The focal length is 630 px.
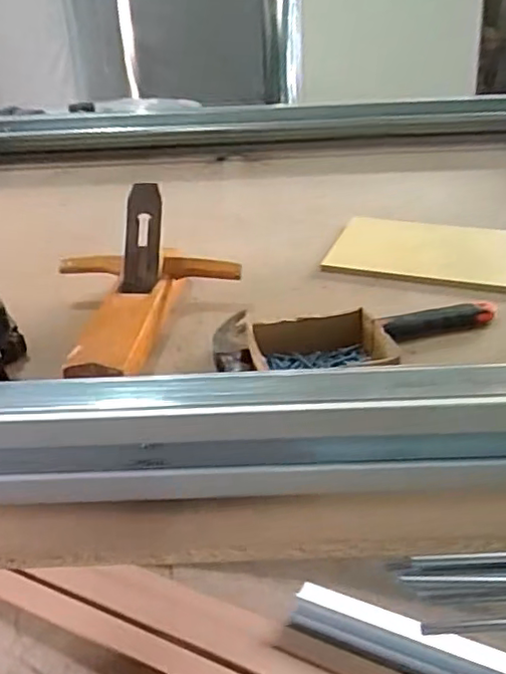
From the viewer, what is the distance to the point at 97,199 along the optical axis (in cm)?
116.9

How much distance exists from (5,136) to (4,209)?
312mm

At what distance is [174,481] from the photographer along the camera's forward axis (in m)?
0.489

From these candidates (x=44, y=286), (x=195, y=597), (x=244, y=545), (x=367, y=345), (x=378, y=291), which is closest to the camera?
(x=244, y=545)

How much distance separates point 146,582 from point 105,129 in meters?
1.057

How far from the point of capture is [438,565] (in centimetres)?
115.8

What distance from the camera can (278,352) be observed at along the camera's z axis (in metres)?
0.661

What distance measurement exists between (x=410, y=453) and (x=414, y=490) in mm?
29

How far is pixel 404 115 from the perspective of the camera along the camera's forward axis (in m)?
1.350

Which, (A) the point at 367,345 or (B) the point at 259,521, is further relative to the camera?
(A) the point at 367,345

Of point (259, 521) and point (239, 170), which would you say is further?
point (239, 170)

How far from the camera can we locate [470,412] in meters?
0.440

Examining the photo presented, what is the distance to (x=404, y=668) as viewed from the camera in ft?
4.288

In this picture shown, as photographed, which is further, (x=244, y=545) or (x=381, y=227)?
(x=381, y=227)

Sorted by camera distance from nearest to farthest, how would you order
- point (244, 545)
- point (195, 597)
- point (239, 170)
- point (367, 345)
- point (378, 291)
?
point (244, 545) → point (367, 345) → point (378, 291) → point (239, 170) → point (195, 597)

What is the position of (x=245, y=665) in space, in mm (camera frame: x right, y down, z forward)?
(-16, 711, 1350)

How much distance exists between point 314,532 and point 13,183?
1.082 m

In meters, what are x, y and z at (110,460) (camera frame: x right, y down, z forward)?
(-0.109, 0.095, 0.486)

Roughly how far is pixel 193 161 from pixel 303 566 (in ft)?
3.206

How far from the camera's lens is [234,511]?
485mm

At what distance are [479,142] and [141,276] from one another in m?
0.930

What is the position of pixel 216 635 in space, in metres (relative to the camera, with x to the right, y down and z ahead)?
(-0.083, 0.675, 1.414)

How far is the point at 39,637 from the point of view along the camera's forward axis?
1450mm
